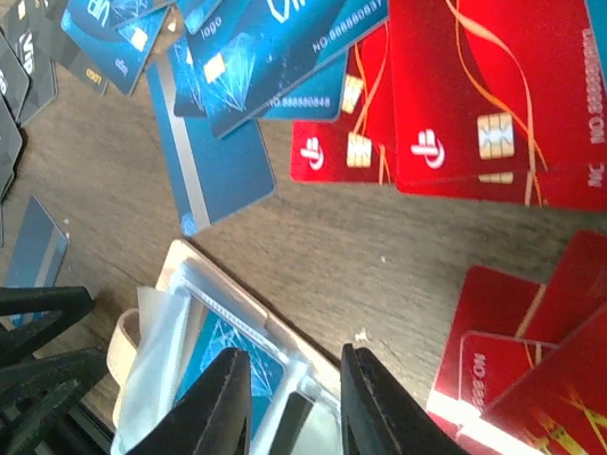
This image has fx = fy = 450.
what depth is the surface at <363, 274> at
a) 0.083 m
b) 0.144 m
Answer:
b) 0.144 m
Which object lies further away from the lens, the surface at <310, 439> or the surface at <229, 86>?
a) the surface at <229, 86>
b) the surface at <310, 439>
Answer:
a) the surface at <229, 86>
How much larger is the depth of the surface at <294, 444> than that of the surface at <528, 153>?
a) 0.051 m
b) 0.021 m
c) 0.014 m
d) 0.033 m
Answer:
d) 0.033 m
